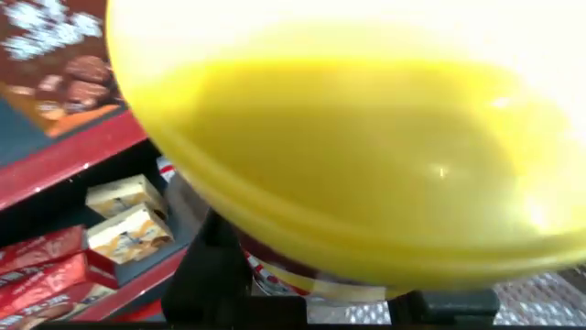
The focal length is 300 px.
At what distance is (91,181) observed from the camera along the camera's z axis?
2.137 feet

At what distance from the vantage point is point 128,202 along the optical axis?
63.8cm

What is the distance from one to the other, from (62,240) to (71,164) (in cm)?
32.3

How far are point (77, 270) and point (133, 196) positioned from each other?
165 mm

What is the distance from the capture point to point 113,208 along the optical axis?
2.078 ft

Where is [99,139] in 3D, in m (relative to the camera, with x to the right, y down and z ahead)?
(-0.239, -0.031, 0.367)

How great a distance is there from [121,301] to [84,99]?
0.497 m

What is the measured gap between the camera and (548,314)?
376mm

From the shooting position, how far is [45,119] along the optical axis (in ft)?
1.093

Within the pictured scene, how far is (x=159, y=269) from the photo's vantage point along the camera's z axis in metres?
0.697

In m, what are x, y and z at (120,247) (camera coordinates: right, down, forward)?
(-0.352, 0.171, 0.608)

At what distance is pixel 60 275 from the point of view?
541mm

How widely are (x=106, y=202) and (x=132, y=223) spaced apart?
0.080 meters

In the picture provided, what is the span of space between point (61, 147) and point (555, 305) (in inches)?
25.49

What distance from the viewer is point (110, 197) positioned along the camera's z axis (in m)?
0.616

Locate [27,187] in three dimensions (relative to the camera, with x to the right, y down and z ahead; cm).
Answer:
(-30.2, 2.6, 33.7)

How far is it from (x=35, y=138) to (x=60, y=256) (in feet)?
1.024

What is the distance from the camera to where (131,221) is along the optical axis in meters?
0.592
